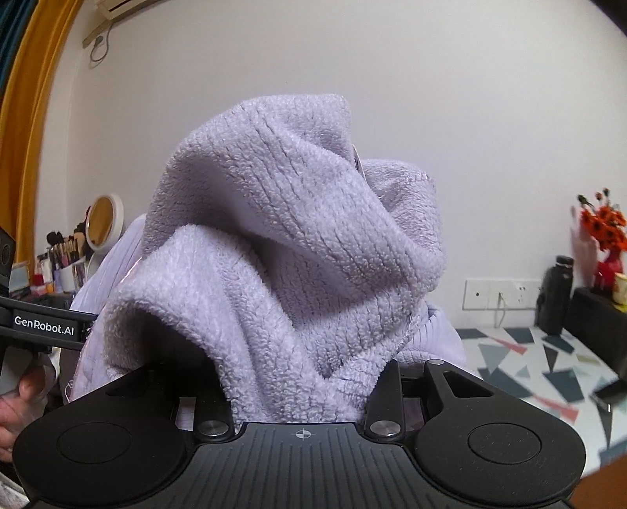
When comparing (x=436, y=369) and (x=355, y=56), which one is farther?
(x=355, y=56)

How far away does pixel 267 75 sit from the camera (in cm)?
78.1

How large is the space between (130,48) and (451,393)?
4.969 ft

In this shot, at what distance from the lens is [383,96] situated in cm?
73.0

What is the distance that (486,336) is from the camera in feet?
2.471

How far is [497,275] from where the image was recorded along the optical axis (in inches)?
30.31

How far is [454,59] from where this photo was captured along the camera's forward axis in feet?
2.127

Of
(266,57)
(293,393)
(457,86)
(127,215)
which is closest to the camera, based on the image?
(293,393)

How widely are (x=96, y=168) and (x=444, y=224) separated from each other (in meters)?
1.358

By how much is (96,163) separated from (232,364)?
53.46 inches

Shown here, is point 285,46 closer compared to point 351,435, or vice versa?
point 351,435

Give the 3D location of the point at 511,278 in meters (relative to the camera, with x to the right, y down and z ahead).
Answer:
(0.685, 0.019, 0.760)

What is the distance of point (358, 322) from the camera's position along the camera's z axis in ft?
0.251

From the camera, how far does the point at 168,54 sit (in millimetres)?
827

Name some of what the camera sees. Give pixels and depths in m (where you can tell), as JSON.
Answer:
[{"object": "patterned tabletop", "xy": [529, 360], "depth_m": 0.579}, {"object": "round mirror", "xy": [104, 223]}, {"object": "black bottle", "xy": [555, 298]}]

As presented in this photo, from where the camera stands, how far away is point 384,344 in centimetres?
7.8

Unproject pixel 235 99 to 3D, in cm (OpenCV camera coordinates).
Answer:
(-20.4, -56.4, 81.9)

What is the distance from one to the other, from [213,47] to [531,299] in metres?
1.406
